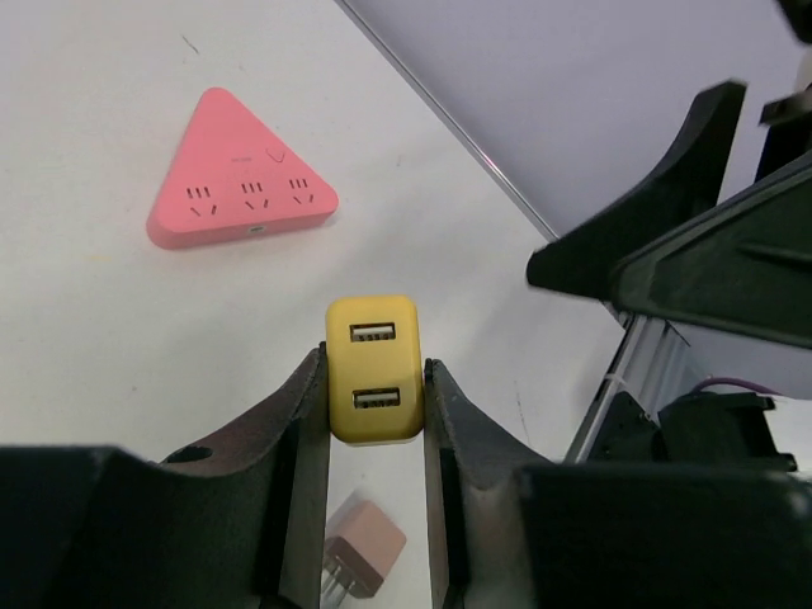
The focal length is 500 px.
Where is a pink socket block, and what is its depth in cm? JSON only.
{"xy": [235, 184], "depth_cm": 37.4}
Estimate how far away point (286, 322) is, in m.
0.384
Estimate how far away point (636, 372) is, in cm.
59.6
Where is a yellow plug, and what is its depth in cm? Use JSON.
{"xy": [373, 336], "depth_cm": 13.8}
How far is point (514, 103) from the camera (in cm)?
64.7
